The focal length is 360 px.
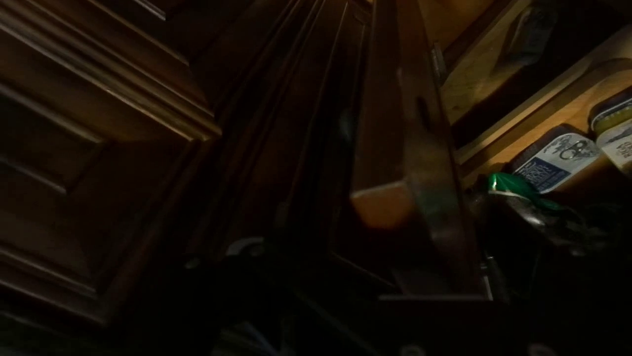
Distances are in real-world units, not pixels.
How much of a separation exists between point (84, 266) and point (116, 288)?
1.8cm

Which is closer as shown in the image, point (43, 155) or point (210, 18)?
point (43, 155)

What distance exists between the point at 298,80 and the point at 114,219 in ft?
0.933

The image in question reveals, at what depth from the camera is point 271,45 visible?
0.443 meters

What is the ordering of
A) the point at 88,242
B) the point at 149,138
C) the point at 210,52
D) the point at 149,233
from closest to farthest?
the point at 88,242, the point at 149,233, the point at 149,138, the point at 210,52

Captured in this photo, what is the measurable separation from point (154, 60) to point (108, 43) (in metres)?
0.033

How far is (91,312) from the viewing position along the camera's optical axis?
0.163 m

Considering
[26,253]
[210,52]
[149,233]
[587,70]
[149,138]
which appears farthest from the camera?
[587,70]

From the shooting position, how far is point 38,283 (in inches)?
6.21

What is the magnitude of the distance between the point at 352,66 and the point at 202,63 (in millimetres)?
281

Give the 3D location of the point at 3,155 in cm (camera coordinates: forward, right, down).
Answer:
(18.3, -15.9, -1.2)

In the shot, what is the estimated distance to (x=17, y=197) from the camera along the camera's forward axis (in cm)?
17.5

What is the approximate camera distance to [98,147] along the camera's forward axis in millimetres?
221

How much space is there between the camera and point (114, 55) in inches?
10.68

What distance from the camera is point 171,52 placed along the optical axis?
12.42 inches

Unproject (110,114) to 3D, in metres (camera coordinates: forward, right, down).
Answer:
(0.241, -0.138, -0.043)

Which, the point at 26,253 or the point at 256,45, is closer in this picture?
the point at 26,253

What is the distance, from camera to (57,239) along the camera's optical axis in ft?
0.571

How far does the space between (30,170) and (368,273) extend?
0.231 meters

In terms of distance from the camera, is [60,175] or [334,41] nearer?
[60,175]

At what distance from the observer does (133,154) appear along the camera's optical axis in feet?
0.767

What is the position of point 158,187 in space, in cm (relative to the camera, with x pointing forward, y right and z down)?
(23.1, -10.2, 0.5)

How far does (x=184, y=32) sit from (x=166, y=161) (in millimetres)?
163
